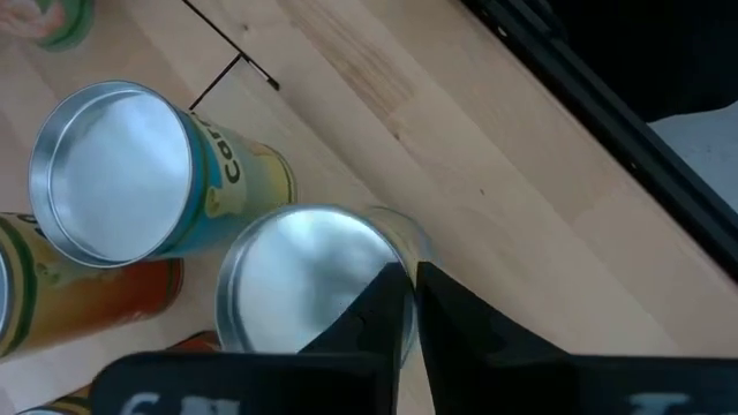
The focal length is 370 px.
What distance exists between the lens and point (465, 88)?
0.835 feet

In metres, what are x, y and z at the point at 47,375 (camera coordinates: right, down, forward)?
(-0.263, 0.133, 0.300)

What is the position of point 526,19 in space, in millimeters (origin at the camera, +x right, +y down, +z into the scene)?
(102, -127, 245)

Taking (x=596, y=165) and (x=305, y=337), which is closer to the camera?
(x=305, y=337)

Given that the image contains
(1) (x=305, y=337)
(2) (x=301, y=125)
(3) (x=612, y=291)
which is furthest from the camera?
(2) (x=301, y=125)

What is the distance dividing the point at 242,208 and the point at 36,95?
290mm

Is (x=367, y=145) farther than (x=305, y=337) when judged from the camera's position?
Yes

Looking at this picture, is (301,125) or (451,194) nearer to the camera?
(451,194)

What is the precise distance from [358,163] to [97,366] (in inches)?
10.30

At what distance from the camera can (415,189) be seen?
256 mm

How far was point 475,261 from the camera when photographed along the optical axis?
0.811 feet

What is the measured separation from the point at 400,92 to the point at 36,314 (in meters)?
0.23

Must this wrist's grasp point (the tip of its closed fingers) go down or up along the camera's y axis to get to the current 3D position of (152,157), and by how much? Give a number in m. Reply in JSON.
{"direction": "up", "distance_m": 0.039}

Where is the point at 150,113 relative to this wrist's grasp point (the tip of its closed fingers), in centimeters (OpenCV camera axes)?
(-9.3, -5.5, 2.8)

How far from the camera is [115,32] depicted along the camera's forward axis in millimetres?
304

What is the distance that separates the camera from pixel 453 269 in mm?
249

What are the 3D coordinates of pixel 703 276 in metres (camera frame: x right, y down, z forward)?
(0.202, 0.040, 0.224)

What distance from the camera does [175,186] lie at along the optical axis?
0.13 meters

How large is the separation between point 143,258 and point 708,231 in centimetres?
29.6

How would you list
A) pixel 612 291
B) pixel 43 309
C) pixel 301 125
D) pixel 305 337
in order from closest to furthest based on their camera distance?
pixel 305 337
pixel 43 309
pixel 612 291
pixel 301 125

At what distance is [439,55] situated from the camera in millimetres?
259

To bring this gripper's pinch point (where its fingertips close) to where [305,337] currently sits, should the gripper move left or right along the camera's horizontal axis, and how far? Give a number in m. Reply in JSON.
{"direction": "left", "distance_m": 0.032}

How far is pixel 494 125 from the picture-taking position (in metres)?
0.25

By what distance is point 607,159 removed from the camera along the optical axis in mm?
237

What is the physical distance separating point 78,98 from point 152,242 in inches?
2.48

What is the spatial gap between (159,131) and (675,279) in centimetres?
28.8

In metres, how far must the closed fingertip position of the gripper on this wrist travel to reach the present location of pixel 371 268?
0.02
